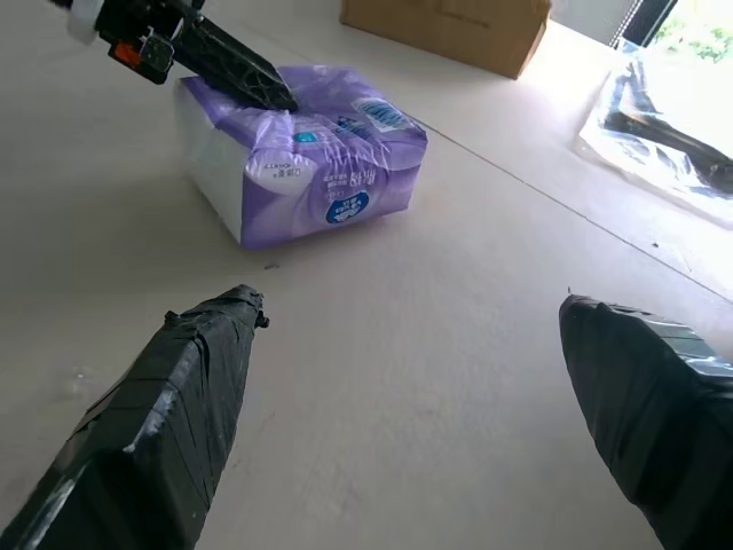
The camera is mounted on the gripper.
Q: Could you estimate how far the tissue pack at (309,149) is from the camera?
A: About 22.7 centimetres.
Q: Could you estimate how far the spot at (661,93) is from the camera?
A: About 53.6 centimetres.
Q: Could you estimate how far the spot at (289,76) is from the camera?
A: About 27.6 centimetres.
